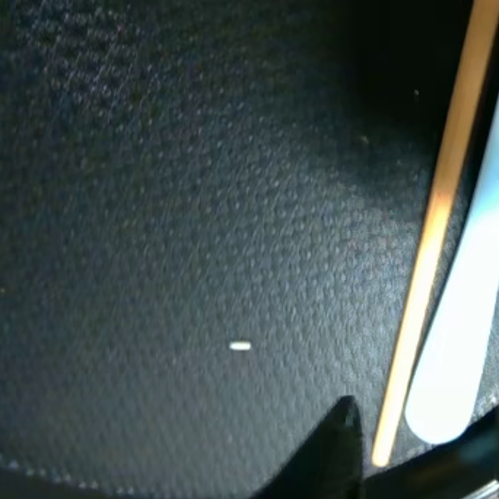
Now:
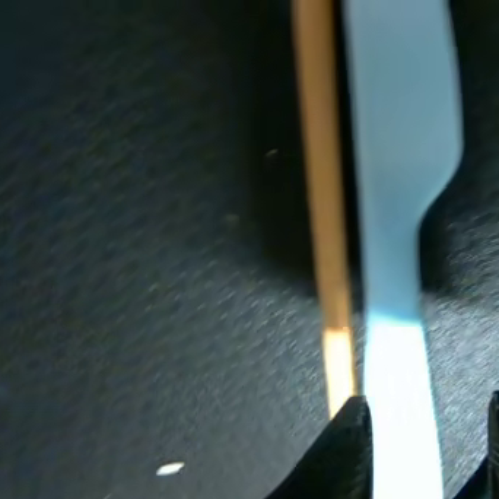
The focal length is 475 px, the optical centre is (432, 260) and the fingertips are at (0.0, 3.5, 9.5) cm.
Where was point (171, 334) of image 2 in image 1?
[280, 229]
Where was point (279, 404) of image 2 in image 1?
[354, 309]
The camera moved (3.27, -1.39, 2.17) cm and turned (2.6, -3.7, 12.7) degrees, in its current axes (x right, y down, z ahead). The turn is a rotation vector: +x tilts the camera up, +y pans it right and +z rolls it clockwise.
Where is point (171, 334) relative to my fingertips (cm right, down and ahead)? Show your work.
In image 1: (280, 229)
Lens distortion: small
Without the rotation = (280, 229) rotated by (-2.6, 3.7, -12.7) degrees = (312, 281)
Shift in x = 312 - 171 = 141 px
Pixels from centre = 312 - 432 = -120 px
Depth = (focal length * move right - pixels from centre * move ahead) / shift = (475 * 3.27 - (-120) * 2.17) / 141 = (1553.25 - (-260.4)) / 141 = 1813.65 / 141 = 12.9 cm
Right of the camera = (x - centre x) * depth / focal length = (171 - 432) * 12.9 / 475 = -7.1 cm
Down from the camera = (y - centre y) * depth / focal length = (334 - 260) * 12.9 / 475 = 2.0 cm
Offset = (right, down, depth) - fingertips = (-7.1, 2.0, 12.9) - (0.0, 3.5, 9.5) = (-7.1, -1.5, 3.4) cm
Would closing now pinch that exact spot? no
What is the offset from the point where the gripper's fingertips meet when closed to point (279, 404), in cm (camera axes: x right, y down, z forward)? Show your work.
In image 1: (354, 309)
Lens distortion: small
Without the rotation = (354, 309) rotated by (-2.6, 3.7, -12.7) degrees = (400, 343)
Shift in x = 400 - 279 = 121 px
Pixels from centre = 400 - 432 = -32 px
Depth = (focal length * move right - pixels from centre * move ahead) / shift = (475 * 3.27 - (-32) * 2.17) / 121 = (1553.25 - (-69.44)) / 121 = 1622.69 / 121 = 13.4 cm
Right of the camera = (x - centre x) * depth / focal length = (279 - 432) * 13.4 / 475 = -4.3 cm
Down from the camera = (y - centre y) * depth / focal length = (404 - 260) * 13.4 / 475 = 4.1 cm
Offset = (right, down, depth) - fingertips = (-4.3, 4.1, 13.4) - (0.0, 3.5, 9.5) = (-4.3, 0.6, 3.9) cm
Would closing now pinch that exact spot? no
